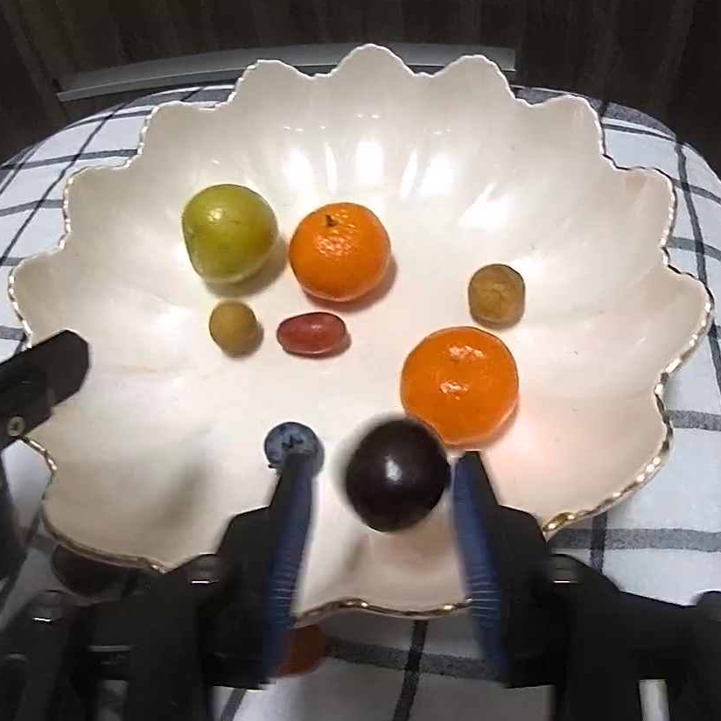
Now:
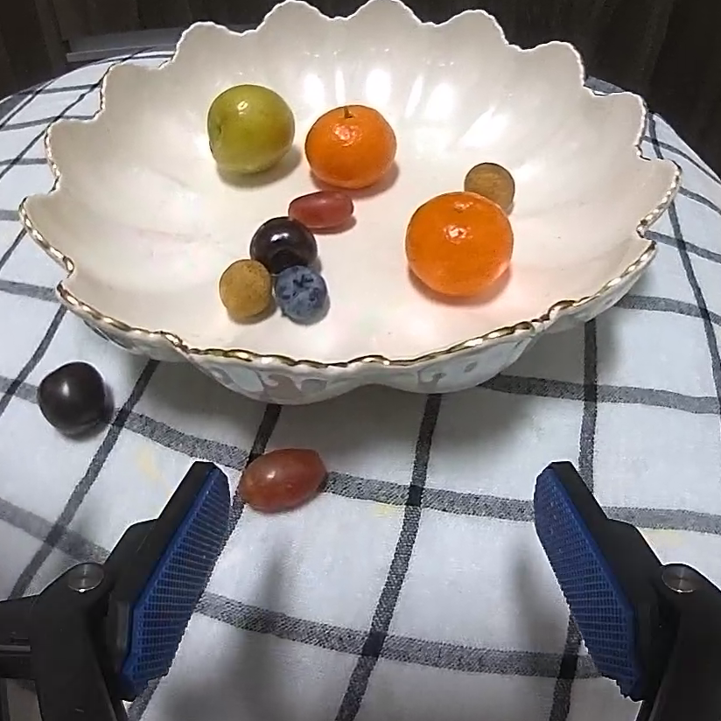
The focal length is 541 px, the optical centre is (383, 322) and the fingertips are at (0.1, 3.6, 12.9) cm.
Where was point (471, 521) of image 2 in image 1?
[466, 684]
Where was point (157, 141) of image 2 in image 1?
[133, 252]
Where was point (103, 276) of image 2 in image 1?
[84, 453]
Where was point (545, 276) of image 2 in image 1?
[557, 411]
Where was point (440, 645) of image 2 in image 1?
out of view
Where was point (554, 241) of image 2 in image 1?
[569, 356]
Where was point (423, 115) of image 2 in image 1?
[421, 191]
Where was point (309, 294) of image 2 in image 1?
[299, 458]
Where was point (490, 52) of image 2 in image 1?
[492, 113]
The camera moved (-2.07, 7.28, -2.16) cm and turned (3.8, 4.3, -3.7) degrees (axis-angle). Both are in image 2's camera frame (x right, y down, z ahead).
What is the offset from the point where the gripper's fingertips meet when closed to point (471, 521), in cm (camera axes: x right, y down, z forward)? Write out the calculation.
Match in image 1: (466, 684)
Lens distortion: too large to triangulate
Depth by eye ≈ 17.4 cm
Right of the camera ≈ 3.0 cm
Down from the camera ≈ 6.8 cm
From the fingertips = (right, down, depth) - fingertips = (3.0, 6.8, 17.4) - (0.1, 3.6, 12.9) = (2.9, 3.2, 4.5) cm
Between the fingers? no
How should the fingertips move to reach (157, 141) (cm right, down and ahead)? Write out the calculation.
Match in image 1: (133, 252)
Lens distortion: too large to triangulate
Depth by eye ≈ 27.1 cm
Right of the camera ≈ -12.6 cm
Down from the camera ≈ -10.1 cm
From the fingertips = (right, down, depth) - fingertips = (-12.6, -10.1, 27.1) - (0.1, 3.6, 12.9) = (-12.7, -13.7, 14.2) cm
Between the fingers? no
